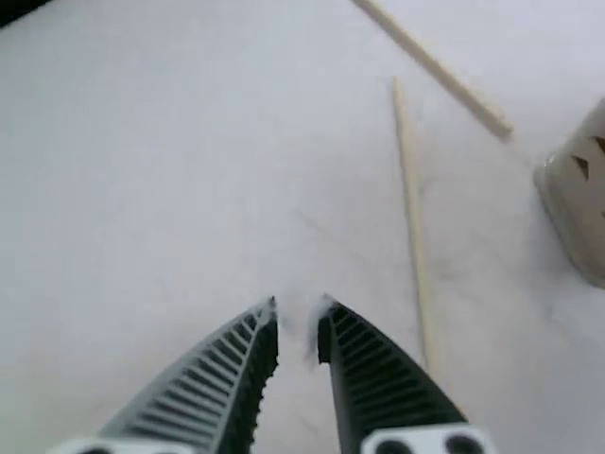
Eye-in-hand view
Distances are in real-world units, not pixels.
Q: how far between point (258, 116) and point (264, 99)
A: about 1.2 centimeters
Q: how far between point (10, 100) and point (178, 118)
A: about 12.0 centimeters
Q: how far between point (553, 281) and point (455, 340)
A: about 5.1 centimeters
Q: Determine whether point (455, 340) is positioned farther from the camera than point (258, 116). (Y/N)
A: N
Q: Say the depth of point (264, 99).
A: about 24.8 centimeters
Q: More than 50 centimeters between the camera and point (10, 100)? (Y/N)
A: N
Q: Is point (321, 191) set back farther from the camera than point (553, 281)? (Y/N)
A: Y
